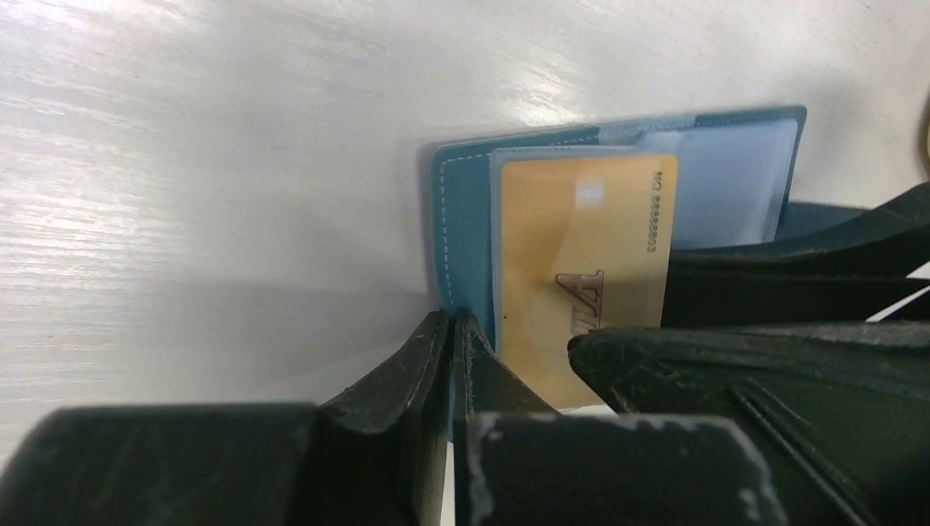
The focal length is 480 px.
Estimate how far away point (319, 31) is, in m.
0.11
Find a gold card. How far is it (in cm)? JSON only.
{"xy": [586, 207], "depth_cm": 14.2}
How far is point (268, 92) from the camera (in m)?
0.11
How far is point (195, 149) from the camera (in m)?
0.11
